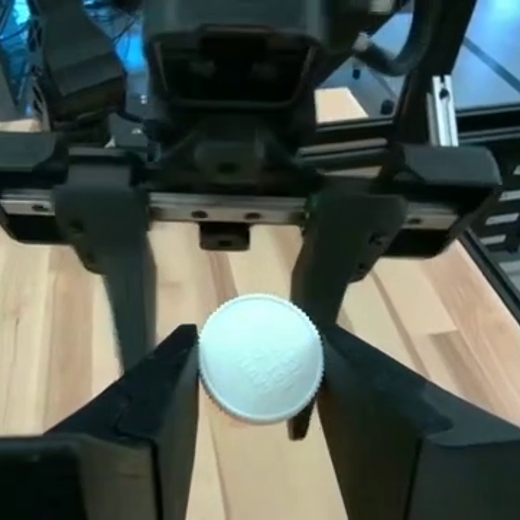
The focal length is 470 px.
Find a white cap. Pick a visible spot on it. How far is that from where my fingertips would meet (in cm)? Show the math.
Where the fingertips would meet: pixel (253, 346), depth ≈ 11.0 cm
White cap: pixel (260, 351), depth ≈ 9.6 cm
Forward = object depth − fingertip depth = 9.6 − 11.0 = -1.4 cm
Right of the fingertips ≈ 0.0 cm
Down from the fingertips ≈ -0.1 cm
Total distance = √(forward² + right² + down²) = √((-1.4)² + 0.0² + (-0.1)²) = 1.4 cm
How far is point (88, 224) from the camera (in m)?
0.151
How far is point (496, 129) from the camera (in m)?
0.587
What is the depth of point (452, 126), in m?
0.490
